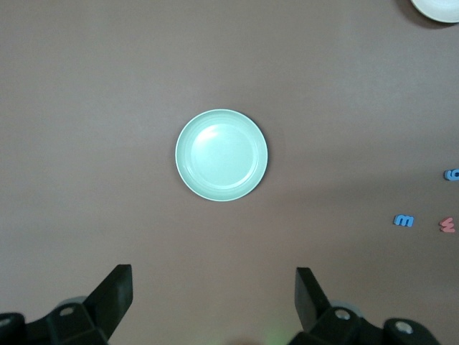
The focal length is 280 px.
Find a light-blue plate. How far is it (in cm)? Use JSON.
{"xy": [220, 149], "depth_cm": 61.7}
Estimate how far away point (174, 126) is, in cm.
61.9
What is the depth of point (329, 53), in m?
0.580
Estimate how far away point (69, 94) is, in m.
0.617
